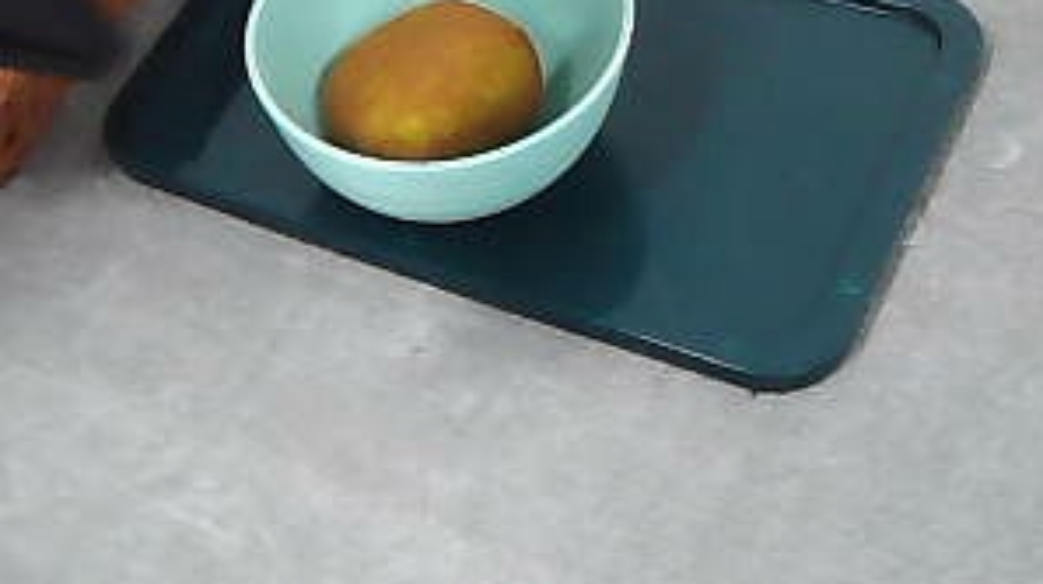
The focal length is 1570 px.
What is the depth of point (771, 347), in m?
0.468
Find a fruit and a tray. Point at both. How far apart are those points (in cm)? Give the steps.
Fruit: at (446, 82), depth ≈ 48.6 cm
Tray: at (726, 229), depth ≈ 49.4 cm
Offset in the image plane ≈ 9.9 cm
Depth offset = 49.4 - 48.6 = 0.8 cm
Distance = sqrt(offset in the image plane^2 + depth offset^2) = sqrt(9.9^2 + 0.8^2) = 9.9 cm
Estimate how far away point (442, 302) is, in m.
0.501
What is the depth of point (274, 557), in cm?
46.2
